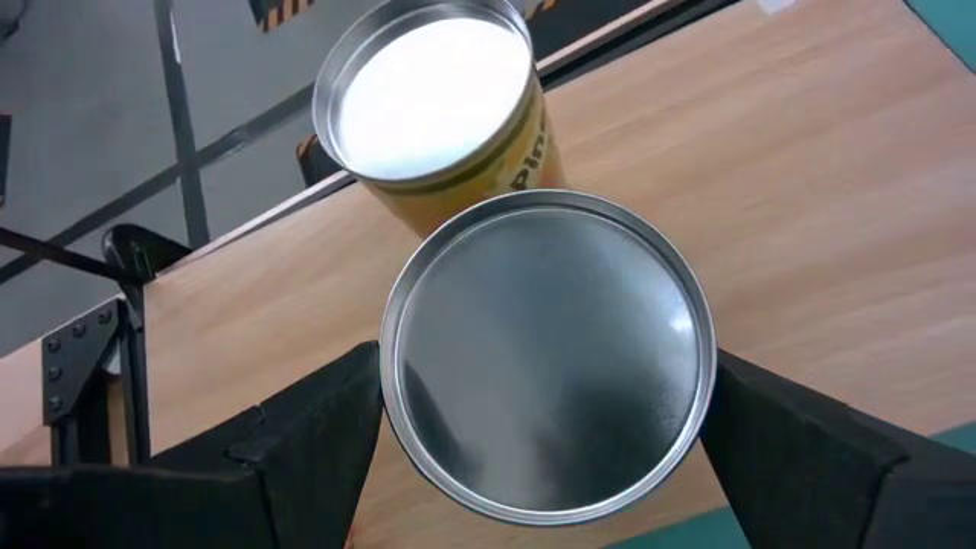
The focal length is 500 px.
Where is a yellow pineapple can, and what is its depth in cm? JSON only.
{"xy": [427, 105], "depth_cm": 14.1}
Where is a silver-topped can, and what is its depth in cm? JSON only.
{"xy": [545, 351], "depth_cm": 9.8}
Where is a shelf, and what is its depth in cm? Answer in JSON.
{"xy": [854, 182], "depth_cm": 19.4}
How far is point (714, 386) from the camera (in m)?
0.092
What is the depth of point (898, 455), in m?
0.060
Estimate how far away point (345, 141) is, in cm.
14.6
